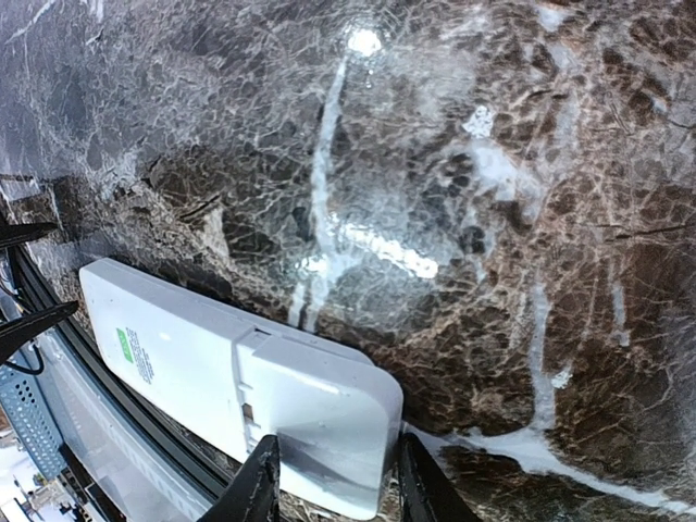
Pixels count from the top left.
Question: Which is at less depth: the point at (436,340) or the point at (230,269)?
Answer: the point at (436,340)

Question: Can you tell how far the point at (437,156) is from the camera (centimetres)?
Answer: roughly 6.8 cm

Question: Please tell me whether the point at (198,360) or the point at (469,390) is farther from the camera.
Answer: the point at (198,360)

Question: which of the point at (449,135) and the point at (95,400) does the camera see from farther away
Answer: the point at (95,400)

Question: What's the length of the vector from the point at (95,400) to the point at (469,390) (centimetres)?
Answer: roughly 29.0 cm

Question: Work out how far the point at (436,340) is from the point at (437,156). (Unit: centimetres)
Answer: roughly 4.0 cm

